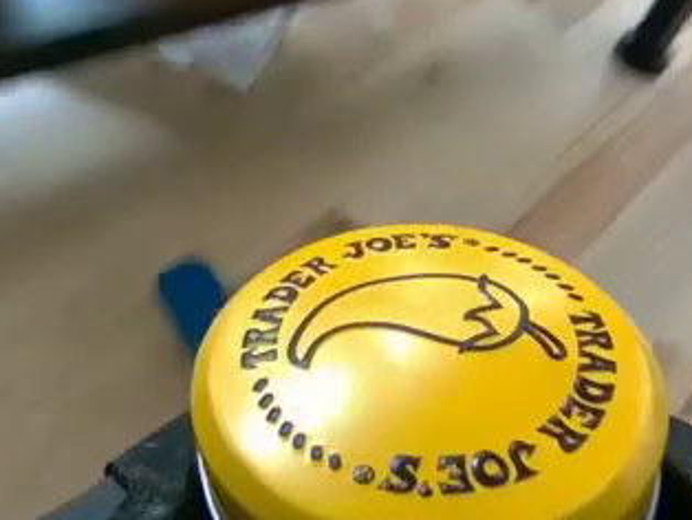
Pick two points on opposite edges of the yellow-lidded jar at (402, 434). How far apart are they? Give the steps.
Physical span ~ 4.6 cm
Opposite edges: (195, 434), (666, 434)
Span in the image = 666 - 195 = 471 px
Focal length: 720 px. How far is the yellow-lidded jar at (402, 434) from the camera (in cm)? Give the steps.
Depth = focal length * physical span / span in the image = 720 * 4.6 / 471 = 7.0 cm
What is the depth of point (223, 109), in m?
0.312
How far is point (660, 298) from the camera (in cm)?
29.6
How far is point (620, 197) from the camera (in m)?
0.323
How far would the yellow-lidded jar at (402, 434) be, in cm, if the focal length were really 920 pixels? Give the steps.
Depth = focal length * physical span / span in the image = 920 * 4.6 / 471 = 9.0 cm
